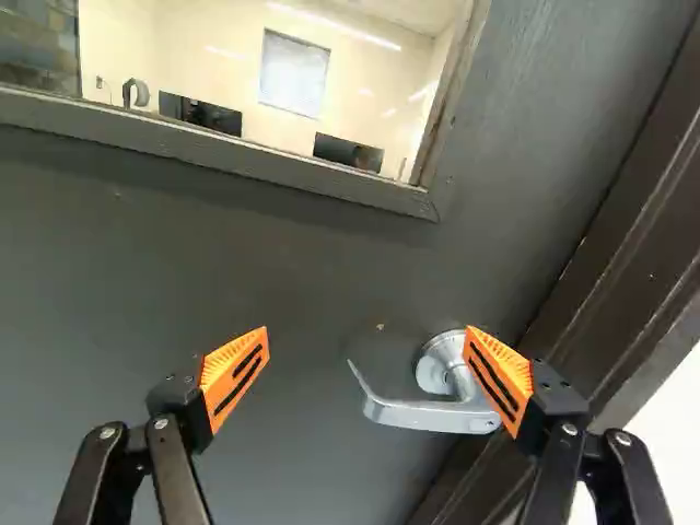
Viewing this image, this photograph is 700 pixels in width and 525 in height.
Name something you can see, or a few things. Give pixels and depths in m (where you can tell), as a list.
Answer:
- silver lever handle (431,413): 0.213 m
- window (275,77)

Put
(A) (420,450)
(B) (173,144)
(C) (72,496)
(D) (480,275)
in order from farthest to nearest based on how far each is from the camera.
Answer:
1. (A) (420,450)
2. (D) (480,275)
3. (B) (173,144)
4. (C) (72,496)

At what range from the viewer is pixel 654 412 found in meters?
0.223

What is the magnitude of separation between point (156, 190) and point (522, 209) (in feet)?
0.944

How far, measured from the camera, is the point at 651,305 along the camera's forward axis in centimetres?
18.3

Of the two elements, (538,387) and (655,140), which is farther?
(655,140)

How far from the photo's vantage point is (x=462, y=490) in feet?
1.067

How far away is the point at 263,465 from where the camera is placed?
327 millimetres

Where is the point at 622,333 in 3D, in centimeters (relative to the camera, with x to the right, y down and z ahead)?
(20.2, 4.5, 19.7)

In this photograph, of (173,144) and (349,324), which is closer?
(173,144)

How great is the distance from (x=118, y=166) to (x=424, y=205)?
0.224m

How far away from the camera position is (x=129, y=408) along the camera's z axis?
0.271 m

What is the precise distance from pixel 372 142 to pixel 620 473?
0.220m

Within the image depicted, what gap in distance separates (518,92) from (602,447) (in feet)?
0.708

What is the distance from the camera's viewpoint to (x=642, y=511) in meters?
0.075

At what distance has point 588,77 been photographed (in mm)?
182

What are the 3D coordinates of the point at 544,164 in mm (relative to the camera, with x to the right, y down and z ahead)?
(147, -87, 206)

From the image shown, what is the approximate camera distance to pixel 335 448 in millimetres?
328
